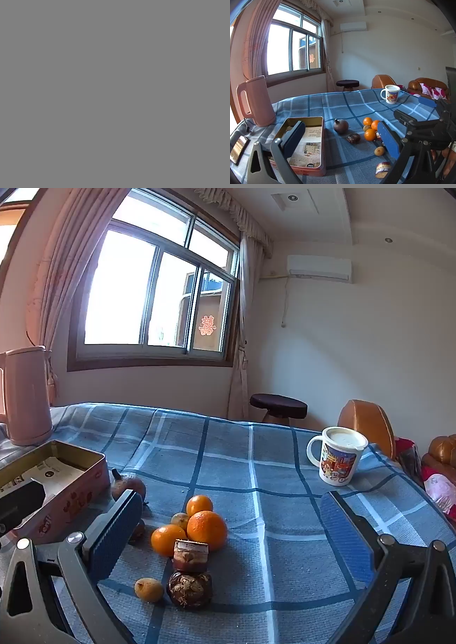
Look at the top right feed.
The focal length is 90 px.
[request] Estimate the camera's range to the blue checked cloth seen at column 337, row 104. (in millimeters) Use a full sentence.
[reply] The z-distance from the camera to the blue checked cloth seen at column 337, row 104 is 461 mm.
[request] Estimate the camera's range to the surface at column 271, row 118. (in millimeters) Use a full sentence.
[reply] The z-distance from the camera to the surface at column 271, row 118 is 304 mm.
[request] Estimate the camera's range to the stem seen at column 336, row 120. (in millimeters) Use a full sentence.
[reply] The z-distance from the camera to the stem seen at column 336, row 120 is 261 mm.
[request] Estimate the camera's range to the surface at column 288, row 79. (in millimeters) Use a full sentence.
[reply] The z-distance from the camera to the surface at column 288, row 79 is 1195 mm.
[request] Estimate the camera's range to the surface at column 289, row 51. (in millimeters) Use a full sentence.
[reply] The z-distance from the camera to the surface at column 289, row 51 is 1216 mm.
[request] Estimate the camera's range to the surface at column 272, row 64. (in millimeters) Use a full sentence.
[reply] The z-distance from the camera to the surface at column 272, row 64 is 951 mm.
